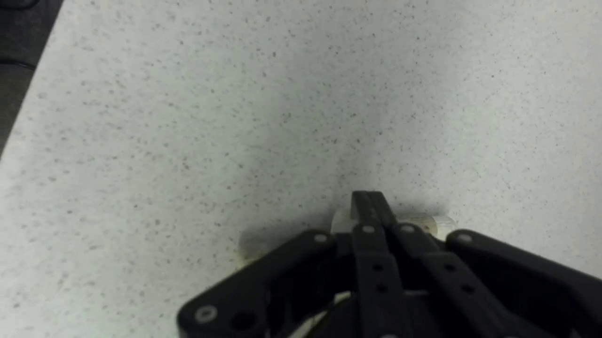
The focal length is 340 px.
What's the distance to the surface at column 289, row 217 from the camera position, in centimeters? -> Estimated at 20.9 cm.
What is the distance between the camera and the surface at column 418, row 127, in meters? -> Close to 0.248 m.
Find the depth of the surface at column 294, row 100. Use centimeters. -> Estimated at 20.5 cm.
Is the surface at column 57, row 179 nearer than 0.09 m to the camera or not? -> no
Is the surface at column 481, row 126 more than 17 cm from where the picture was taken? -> yes
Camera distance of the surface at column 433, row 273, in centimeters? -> The camera is 9.5 cm from the surface at column 433, row 273.
